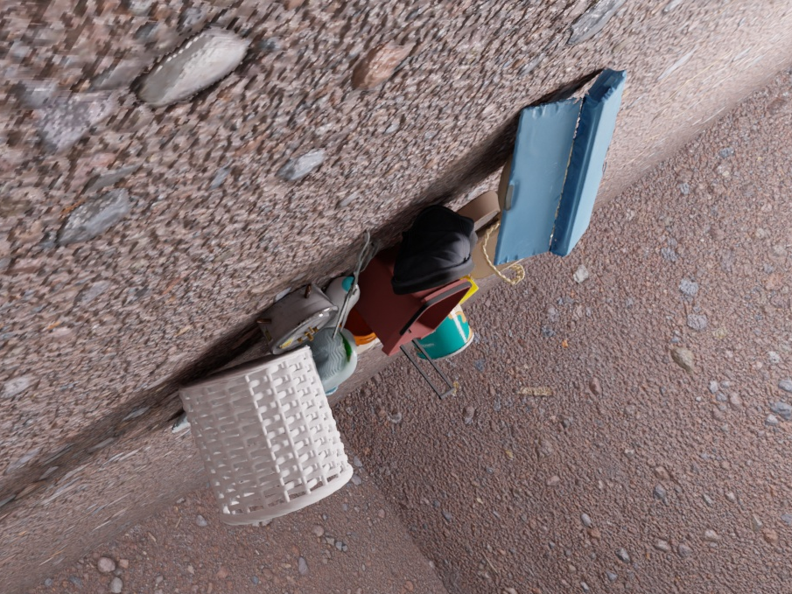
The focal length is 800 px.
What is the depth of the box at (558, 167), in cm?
98.6
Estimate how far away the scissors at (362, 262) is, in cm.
100.3
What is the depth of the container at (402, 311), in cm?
114.6
